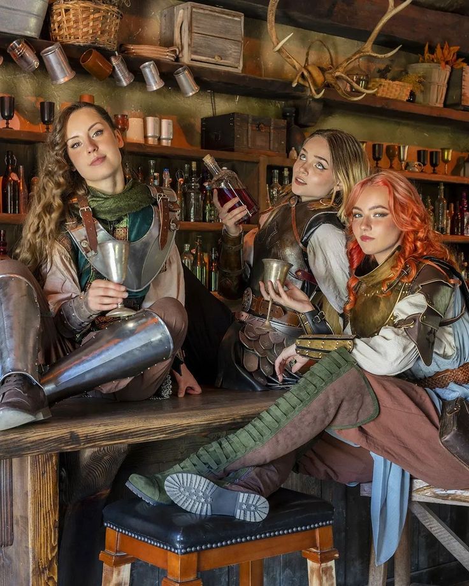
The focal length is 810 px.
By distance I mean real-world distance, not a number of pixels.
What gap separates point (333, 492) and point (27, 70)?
2230 mm

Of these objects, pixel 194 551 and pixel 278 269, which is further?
pixel 278 269

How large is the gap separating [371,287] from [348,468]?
553mm

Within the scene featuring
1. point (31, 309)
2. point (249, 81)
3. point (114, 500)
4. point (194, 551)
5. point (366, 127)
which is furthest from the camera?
point (366, 127)

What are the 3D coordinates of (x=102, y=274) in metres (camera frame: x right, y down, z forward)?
(-0.40, -0.05, 2.44)

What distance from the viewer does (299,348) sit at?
2385 millimetres

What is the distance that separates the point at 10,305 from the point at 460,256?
10.8 ft

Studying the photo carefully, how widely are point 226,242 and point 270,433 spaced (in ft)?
3.08

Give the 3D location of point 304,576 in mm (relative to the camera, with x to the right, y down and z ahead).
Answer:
(237, 964, 2752)

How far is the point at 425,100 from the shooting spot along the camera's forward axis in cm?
518

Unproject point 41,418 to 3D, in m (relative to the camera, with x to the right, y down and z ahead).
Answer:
(-0.46, 0.30, 1.91)

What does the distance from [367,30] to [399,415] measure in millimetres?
3236

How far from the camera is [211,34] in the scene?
13.5 feet

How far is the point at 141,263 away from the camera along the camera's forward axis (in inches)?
99.7

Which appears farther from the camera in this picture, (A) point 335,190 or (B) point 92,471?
(A) point 335,190

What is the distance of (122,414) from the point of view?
2094 millimetres

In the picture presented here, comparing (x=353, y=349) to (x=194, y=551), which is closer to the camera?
(x=194, y=551)

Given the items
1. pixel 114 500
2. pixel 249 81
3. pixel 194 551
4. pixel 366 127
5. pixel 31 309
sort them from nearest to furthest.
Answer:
pixel 194 551, pixel 31 309, pixel 114 500, pixel 249 81, pixel 366 127

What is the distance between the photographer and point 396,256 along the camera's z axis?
242cm

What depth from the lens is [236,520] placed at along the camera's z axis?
1814 millimetres

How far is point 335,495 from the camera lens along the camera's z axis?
279 cm

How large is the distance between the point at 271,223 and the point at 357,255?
376mm

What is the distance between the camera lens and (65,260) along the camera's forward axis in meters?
2.46
